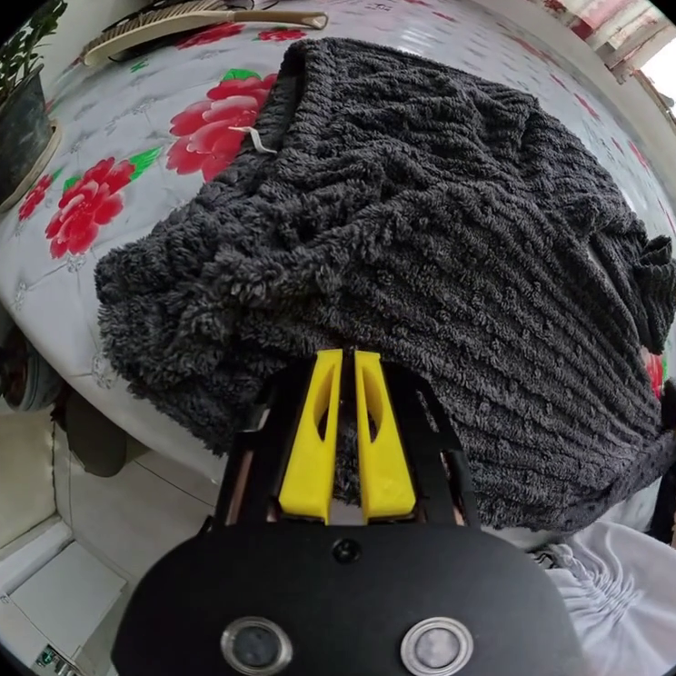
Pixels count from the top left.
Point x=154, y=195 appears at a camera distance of 18.1 centimeters.
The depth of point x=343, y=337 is 14.4 centimeters.
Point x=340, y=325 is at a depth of 14.4 centimeters.
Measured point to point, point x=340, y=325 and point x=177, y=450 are 15.2 centimeters apart.
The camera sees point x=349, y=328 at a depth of 14.4 centimeters.
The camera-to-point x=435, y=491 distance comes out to 6.0 centimeters.
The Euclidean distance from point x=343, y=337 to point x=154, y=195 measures 22.2 centimeters.
